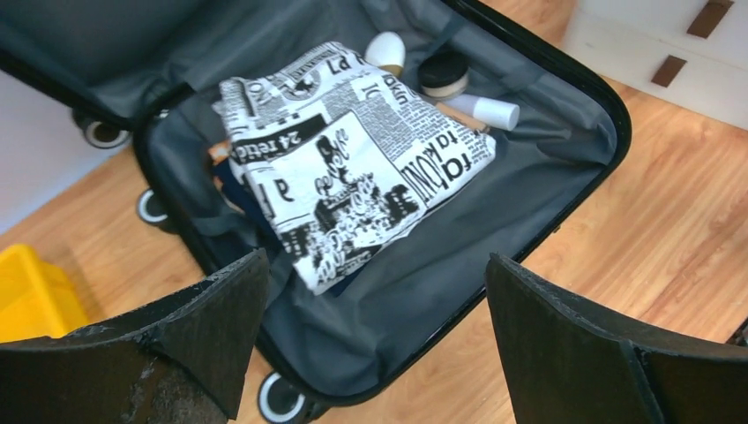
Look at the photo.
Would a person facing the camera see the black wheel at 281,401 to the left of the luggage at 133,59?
yes
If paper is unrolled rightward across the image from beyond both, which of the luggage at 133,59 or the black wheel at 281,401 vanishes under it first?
the luggage
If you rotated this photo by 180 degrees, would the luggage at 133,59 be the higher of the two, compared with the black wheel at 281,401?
no
